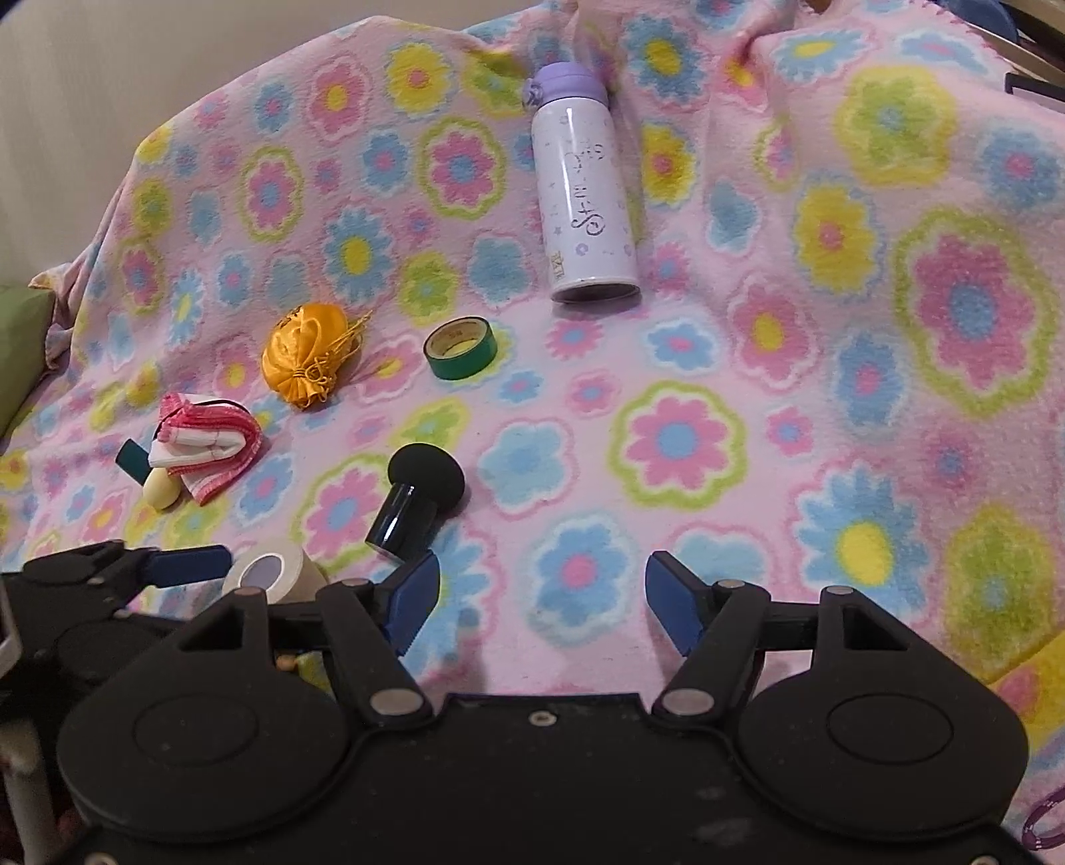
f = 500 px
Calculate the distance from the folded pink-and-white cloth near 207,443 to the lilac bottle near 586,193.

They're about 30.1 cm apart.

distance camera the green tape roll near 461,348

I'd estimate 34.3 cm.

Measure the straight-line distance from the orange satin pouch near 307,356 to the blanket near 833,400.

Looks like 32.7 cm.

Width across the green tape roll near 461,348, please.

Best guess: 4.6 cm.

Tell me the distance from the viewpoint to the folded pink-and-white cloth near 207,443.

The depth is 27.4 cm.

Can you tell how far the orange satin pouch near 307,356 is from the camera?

That's 32.2 cm.

